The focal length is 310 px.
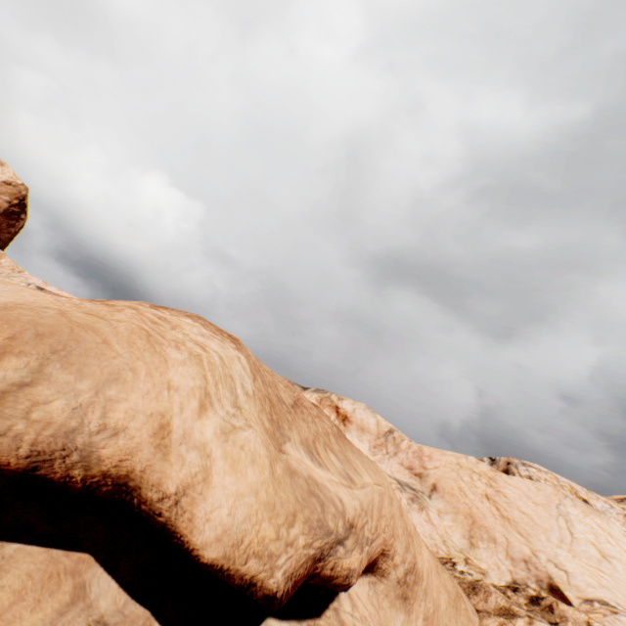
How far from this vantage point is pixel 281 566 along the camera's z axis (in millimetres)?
3750

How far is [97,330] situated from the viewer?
362cm

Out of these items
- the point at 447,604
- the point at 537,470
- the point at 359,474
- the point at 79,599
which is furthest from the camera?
the point at 537,470

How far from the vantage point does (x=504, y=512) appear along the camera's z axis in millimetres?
20500

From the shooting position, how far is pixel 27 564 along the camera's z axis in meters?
2.98

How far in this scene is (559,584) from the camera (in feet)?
51.5

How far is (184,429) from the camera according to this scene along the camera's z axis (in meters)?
3.73

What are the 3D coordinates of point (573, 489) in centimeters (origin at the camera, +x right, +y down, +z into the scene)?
(5403, 3659, 6488)

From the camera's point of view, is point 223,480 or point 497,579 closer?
point 223,480

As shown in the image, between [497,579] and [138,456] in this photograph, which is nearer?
[138,456]

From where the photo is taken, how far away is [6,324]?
3004 millimetres

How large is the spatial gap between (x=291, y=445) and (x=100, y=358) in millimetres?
3422

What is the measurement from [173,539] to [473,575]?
15.0 m

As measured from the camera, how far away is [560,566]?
652 inches

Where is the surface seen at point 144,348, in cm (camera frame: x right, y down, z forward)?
(-210, 44, 389)

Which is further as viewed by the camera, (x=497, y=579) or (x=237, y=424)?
(x=497, y=579)

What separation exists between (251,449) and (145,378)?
1.63 m

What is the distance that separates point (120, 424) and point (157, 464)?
1.92 ft

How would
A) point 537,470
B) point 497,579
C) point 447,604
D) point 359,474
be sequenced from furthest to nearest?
point 537,470 > point 497,579 > point 447,604 > point 359,474

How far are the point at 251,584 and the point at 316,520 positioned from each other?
110cm

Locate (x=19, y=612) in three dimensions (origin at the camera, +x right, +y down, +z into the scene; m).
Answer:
(-2.55, 2.60, 2.71)

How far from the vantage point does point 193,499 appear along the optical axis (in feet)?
11.4

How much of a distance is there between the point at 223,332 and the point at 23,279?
36.8m
